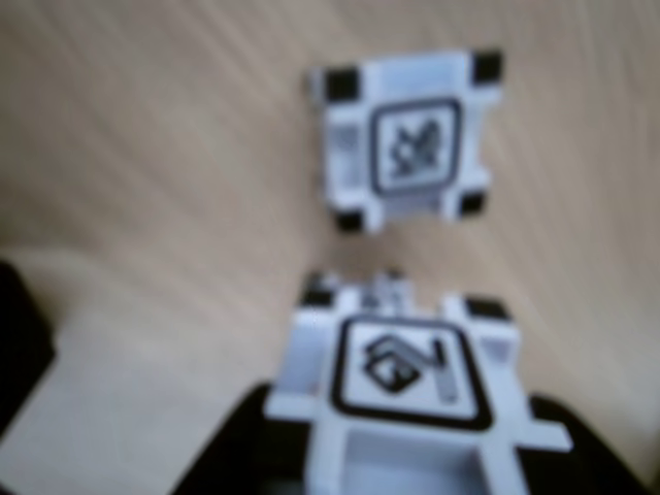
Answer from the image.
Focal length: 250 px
The distance from the camera to pixel (495, 143) comes out to 0.124m.
The distance from the camera to pixel (484, 145) is 0.124m.
The z-distance from the camera to pixel (615, 279) is 0.142m.
The range from the camera to pixel (615, 188) is 0.125m.
The depth of pixel (488, 155) is 0.126m.
